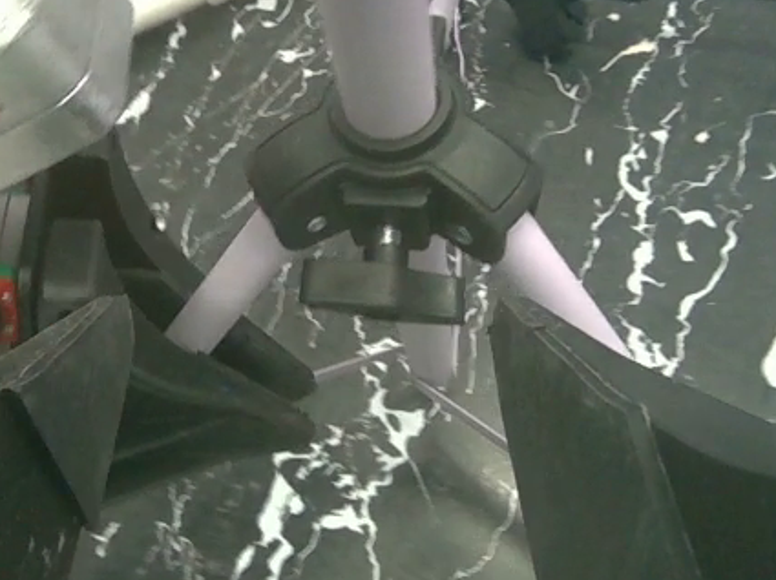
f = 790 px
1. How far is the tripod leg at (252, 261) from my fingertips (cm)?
4.0
